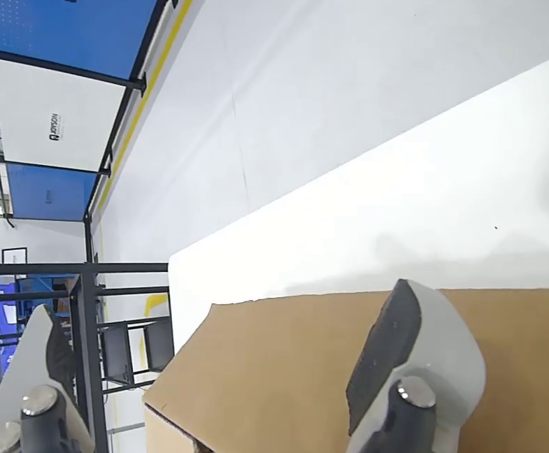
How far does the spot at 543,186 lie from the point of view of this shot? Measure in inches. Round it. 8 in, roughly.
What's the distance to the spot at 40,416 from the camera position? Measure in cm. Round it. About 7 cm.
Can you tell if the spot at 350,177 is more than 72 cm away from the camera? No
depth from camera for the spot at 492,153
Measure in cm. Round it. Roughly 22 cm.
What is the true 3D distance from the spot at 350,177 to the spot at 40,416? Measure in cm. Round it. 29 cm
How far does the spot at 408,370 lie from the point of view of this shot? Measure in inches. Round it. 3 in or so.
